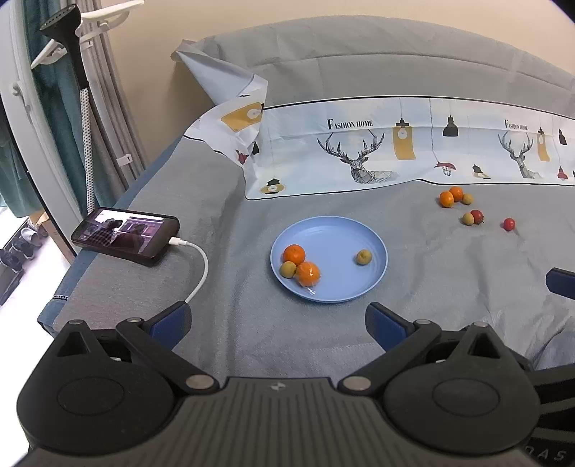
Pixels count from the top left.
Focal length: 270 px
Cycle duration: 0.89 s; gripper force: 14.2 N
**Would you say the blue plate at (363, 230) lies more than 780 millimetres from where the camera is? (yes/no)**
no

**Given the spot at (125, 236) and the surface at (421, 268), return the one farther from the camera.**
surface at (421, 268)

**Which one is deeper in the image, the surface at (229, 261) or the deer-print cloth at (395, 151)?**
deer-print cloth at (395, 151)

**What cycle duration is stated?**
0.89 s

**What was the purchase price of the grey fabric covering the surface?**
The price of the fabric cannot be determined from the photograph.

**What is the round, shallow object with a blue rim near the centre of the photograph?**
It is a plate or shallow bowl.

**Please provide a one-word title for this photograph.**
Tabletop

